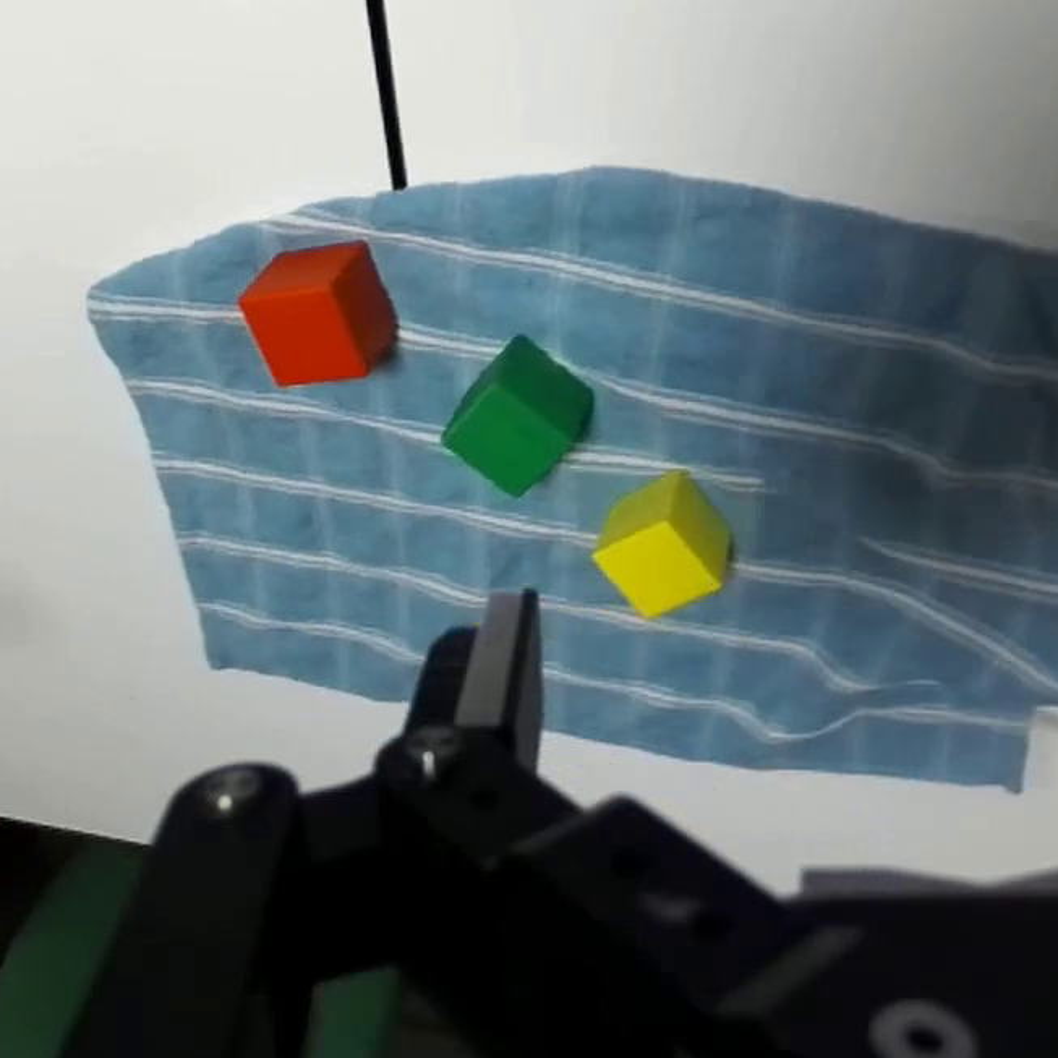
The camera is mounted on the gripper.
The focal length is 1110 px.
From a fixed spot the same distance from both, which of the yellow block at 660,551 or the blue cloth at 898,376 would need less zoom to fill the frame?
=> the blue cloth
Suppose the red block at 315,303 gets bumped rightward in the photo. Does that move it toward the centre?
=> yes
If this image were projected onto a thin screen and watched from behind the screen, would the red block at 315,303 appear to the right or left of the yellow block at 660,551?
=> right
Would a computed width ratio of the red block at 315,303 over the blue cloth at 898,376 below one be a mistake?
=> no
